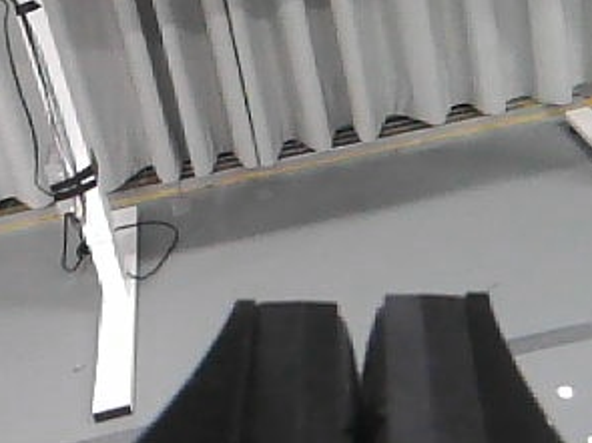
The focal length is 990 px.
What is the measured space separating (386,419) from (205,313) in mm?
1732

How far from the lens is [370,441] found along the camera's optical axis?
0.101m

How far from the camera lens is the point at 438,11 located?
2169mm

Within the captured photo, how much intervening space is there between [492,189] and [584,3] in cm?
53.9

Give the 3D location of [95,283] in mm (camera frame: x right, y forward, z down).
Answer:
(-385, 1963, 117)

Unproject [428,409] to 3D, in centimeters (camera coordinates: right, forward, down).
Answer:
(1.3, 10.1, 1.9)

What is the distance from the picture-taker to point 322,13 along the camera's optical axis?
2.127 meters

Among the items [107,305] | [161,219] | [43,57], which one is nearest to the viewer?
[43,57]

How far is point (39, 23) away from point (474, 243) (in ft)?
2.859

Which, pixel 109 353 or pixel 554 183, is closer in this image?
pixel 109 353

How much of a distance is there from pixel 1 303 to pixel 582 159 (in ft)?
3.959

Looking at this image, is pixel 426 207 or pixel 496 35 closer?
pixel 426 207

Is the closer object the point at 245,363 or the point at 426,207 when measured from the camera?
the point at 245,363

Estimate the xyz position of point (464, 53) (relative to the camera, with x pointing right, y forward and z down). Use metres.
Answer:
(0.385, 2.226, -0.385)

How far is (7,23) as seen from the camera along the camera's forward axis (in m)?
2.066

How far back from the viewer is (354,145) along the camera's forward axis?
2.251 metres

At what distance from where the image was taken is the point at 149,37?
2086 mm

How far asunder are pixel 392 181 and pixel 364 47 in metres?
0.308

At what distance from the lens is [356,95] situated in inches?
86.39

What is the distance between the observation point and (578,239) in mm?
1813

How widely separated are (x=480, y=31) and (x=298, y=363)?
7.033 feet

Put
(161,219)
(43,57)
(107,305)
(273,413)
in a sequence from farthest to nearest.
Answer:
(161,219) > (107,305) > (43,57) > (273,413)

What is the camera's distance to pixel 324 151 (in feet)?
7.374
